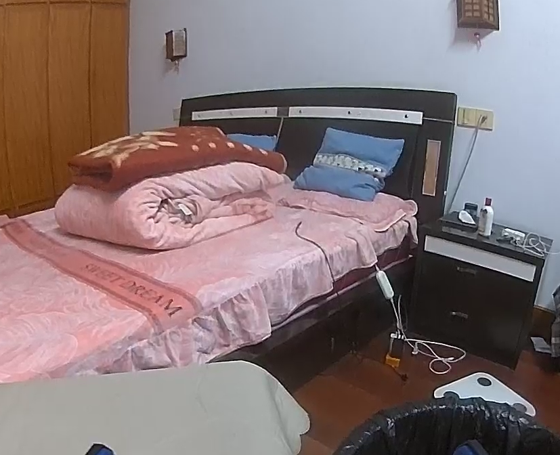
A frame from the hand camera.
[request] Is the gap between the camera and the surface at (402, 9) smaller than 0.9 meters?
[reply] no
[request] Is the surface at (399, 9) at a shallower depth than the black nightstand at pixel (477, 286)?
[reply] no
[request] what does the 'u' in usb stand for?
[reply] universal
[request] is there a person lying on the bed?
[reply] no, nobody's there
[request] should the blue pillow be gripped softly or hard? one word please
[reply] softly
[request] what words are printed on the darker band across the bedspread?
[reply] sweet dream
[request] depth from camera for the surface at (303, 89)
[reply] 2.22 meters
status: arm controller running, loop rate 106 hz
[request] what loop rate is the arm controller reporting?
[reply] 106 hz
